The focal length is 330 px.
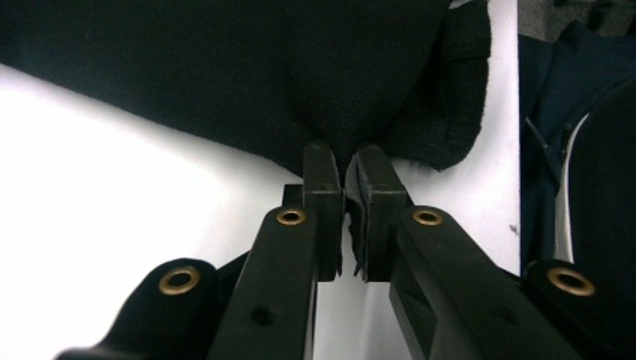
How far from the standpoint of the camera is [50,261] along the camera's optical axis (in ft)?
0.438

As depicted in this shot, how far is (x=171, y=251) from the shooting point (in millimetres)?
129

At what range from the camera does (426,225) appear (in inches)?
2.81

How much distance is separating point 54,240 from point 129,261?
38 millimetres

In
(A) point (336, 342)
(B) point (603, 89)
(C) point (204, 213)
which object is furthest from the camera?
(B) point (603, 89)

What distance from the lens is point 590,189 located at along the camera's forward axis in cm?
16.9

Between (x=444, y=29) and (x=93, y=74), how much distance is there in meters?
0.157

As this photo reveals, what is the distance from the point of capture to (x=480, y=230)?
11.6cm

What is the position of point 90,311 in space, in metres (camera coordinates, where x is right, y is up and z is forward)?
(-0.087, -0.050, 0.123)

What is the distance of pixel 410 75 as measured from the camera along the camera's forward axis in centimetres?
11.3

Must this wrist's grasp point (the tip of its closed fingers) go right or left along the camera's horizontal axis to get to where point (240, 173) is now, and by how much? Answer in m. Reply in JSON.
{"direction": "left", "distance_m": 0.042}

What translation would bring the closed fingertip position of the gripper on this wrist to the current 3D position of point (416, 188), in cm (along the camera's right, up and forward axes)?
(2.5, -0.1, 0.4)

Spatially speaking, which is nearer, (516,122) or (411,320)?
(411,320)

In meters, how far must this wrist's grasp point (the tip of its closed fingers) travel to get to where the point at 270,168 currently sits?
0.036

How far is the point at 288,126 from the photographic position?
0.401 ft

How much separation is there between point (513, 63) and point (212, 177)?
0.451ft

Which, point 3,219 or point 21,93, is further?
point 21,93

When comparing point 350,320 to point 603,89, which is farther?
point 603,89

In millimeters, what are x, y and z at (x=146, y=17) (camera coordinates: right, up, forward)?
(-83, 79, 156)

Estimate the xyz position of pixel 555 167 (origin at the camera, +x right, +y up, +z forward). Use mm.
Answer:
(137, 8, 186)

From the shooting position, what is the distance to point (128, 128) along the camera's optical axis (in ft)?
0.512

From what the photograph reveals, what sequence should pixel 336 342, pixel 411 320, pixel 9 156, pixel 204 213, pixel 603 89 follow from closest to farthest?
pixel 411 320
pixel 336 342
pixel 204 213
pixel 9 156
pixel 603 89

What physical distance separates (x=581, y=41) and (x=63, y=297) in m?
0.361

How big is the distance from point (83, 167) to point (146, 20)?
76 millimetres

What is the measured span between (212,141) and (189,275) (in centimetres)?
9.0

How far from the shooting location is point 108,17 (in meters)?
0.158

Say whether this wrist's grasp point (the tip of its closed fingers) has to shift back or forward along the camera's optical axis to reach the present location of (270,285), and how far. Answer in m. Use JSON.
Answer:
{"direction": "back", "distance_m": 0.055}
